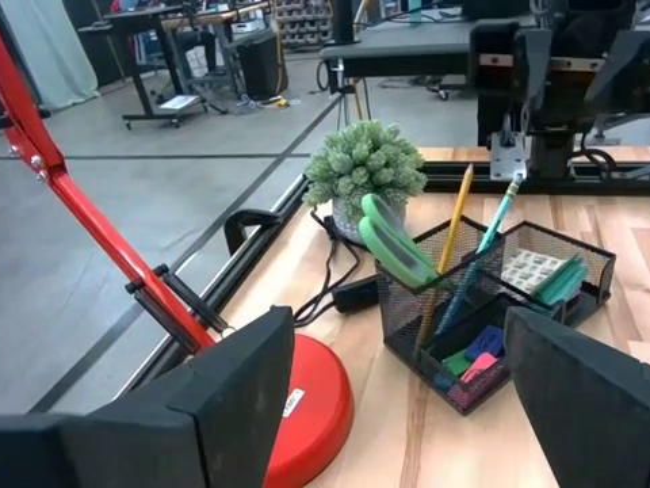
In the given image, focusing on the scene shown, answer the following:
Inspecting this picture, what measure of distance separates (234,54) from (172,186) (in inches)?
74.17

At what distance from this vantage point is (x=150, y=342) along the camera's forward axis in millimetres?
1820

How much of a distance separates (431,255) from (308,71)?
16.519ft

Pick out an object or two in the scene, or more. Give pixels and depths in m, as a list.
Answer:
- pencil [451, 233]: 0.370 m
- patterned block [528, 269]: 0.437 m
- organizer [400, 323]: 0.371 m
- scissors [389, 243]: 0.307 m

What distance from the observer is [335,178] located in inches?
20.26

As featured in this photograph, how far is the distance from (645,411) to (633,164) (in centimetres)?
68.0

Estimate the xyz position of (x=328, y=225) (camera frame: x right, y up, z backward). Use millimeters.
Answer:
(6, 24, -573)

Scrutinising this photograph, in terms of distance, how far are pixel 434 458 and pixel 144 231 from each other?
2.525 meters

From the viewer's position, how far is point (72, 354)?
183.6 cm

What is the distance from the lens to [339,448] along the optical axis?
1.079 ft

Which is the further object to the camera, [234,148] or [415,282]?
[234,148]

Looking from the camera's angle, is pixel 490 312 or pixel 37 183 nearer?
pixel 490 312

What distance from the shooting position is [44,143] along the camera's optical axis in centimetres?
32.4

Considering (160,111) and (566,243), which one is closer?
(566,243)

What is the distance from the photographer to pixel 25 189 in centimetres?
349.6

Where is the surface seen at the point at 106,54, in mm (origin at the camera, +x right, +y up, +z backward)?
(-2469, 2144, -5169)

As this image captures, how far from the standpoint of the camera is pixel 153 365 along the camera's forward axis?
0.425 meters

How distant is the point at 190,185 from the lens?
3.031 meters
